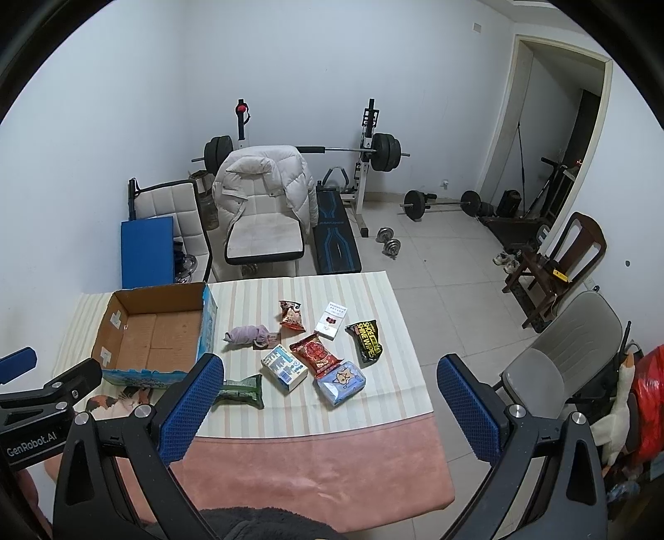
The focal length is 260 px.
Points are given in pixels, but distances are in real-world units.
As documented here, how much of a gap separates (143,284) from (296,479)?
1.06m

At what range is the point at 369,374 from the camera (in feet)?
1.91

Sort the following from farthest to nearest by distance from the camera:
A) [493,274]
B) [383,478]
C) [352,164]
[352,164] → [493,274] → [383,478]

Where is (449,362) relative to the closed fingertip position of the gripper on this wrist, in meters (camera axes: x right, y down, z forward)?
(0.052, -0.001, -0.028)

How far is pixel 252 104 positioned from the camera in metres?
1.64

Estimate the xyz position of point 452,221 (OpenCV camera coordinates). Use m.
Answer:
(1.289, -0.634, 2.412)

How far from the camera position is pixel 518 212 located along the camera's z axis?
106.43 inches

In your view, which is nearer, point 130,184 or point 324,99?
point 130,184

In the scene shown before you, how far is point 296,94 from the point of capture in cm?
163.7

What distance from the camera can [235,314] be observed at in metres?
0.67

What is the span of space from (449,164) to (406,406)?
2.55m

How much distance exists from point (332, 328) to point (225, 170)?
112.9cm

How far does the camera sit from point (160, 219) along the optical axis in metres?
1.01

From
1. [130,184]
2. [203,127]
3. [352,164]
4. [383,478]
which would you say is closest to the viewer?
[383,478]

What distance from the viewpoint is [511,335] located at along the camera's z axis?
58.69 inches

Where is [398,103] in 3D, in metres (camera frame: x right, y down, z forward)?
(0.595, -1.547, 1.767)

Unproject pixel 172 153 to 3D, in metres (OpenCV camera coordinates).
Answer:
(-1.111, -0.909, 1.389)

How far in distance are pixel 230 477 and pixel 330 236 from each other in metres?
1.62

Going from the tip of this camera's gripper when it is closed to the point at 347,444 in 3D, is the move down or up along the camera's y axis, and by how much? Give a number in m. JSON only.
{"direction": "down", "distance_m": 0.308}

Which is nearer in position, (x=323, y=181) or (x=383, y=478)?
(x=383, y=478)

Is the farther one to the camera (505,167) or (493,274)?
(505,167)

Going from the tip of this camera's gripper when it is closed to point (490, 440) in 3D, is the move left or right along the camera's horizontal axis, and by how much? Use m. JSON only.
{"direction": "right", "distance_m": 0.054}

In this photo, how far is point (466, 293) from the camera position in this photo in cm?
174.4

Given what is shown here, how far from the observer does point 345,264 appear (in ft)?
5.61

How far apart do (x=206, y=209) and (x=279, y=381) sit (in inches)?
71.57

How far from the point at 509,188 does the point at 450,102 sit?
1.42 meters

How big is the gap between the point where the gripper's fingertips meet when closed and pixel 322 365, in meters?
0.46
